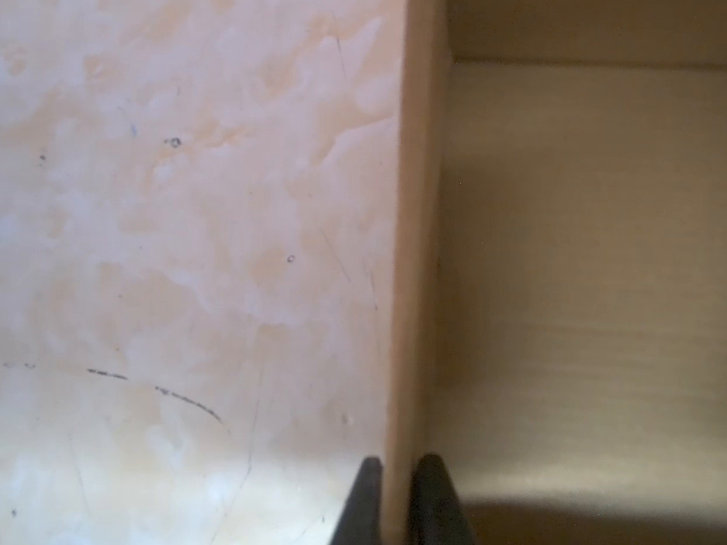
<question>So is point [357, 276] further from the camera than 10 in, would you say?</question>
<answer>No</answer>
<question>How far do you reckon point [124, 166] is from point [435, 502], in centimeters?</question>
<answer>Looks like 13.1 cm.</answer>
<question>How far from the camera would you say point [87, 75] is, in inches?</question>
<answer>Estimated at 5.4 in.</answer>
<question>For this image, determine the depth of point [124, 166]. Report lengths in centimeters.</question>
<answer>Depth: 13.5 cm.</answer>
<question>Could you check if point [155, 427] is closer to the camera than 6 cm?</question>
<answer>No</answer>
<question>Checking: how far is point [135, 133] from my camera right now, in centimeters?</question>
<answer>Looks like 13.4 cm.</answer>
